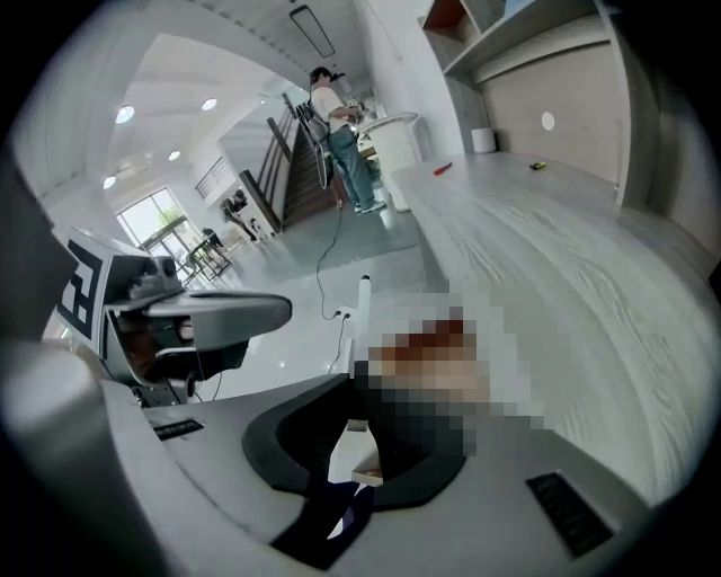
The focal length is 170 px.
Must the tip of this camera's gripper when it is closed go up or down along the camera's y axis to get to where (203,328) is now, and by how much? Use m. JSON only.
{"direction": "up", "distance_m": 0.027}

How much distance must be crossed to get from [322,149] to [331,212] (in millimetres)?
1092

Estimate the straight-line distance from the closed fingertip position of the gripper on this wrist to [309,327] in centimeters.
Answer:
118.5

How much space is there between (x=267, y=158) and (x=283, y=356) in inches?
156.70

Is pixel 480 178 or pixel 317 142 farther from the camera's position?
pixel 317 142

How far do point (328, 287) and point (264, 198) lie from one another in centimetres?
263.3

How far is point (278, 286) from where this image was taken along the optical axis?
4.640ft

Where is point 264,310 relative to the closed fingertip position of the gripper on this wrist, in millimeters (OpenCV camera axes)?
(-62, -37, 6)

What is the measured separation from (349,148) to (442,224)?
1.73 m

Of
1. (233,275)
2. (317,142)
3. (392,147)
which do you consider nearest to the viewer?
(392,147)

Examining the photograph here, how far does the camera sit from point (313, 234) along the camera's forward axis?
1.98 m

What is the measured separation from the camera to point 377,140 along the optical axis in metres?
1.05

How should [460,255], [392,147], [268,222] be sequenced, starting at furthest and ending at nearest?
[268,222] > [392,147] > [460,255]

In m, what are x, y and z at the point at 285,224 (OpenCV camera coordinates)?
(-1.433, -1.219, 3.025)

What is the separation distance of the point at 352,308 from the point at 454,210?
1.02 meters

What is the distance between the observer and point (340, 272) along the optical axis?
116.2 centimetres

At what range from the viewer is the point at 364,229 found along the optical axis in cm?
145.4

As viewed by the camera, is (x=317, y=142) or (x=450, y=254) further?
(x=317, y=142)

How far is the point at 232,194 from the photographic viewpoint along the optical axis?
8.928ft

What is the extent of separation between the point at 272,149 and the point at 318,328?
168.87 inches

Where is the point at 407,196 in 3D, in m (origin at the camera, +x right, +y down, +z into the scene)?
(0.096, -0.184, 0.312)

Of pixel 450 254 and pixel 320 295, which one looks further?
pixel 320 295

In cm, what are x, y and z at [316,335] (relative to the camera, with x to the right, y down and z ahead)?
(-30.4, 33.2, 114.0)

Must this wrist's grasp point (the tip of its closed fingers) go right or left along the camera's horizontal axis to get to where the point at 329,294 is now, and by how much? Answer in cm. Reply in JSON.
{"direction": "left", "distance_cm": 22.2}

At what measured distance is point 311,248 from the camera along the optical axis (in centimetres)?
167.6

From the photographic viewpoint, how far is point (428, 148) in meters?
1.31

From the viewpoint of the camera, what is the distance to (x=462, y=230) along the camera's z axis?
0.16m
